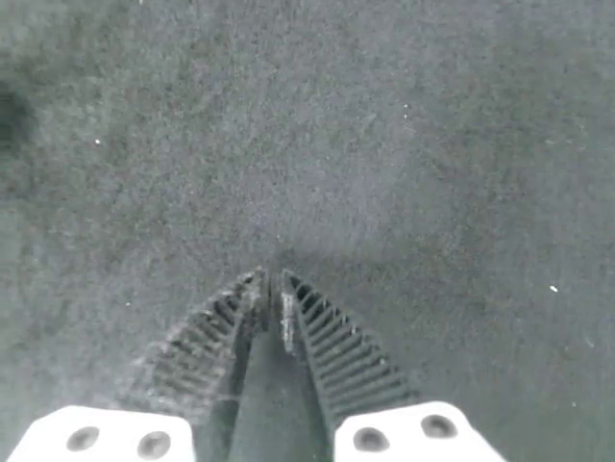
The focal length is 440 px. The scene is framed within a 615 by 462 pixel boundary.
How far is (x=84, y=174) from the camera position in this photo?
13.0 centimetres

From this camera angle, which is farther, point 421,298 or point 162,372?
point 421,298

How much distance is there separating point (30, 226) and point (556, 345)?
172 mm

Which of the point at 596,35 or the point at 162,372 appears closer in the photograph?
the point at 162,372

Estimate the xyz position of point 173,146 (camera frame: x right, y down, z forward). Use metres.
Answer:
(-0.039, -0.024, 0.134)

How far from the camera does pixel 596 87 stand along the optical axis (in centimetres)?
15.5

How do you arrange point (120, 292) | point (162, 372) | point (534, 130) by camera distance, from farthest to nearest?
point (534, 130) > point (120, 292) > point (162, 372)

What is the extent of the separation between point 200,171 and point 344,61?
0.059m

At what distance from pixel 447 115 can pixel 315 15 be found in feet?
0.178

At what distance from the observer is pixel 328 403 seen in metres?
0.082

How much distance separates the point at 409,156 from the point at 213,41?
0.072 metres

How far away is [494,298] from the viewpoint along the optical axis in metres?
0.146

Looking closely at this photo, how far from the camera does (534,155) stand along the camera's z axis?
0.150m

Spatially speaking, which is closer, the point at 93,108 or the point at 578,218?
the point at 93,108

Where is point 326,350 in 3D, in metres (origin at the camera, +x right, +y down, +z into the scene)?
(0.005, 0.027, 0.095)

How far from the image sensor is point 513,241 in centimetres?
14.8

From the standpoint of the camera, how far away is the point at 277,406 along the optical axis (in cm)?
13.5

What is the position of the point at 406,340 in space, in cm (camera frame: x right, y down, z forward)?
(3.4, 3.7, 14.2)

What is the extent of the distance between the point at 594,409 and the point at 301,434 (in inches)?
4.02

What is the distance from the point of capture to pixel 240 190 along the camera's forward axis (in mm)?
136

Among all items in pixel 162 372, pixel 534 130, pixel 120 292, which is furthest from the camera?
pixel 534 130

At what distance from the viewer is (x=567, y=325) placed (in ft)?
0.491

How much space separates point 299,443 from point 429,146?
0.103 metres
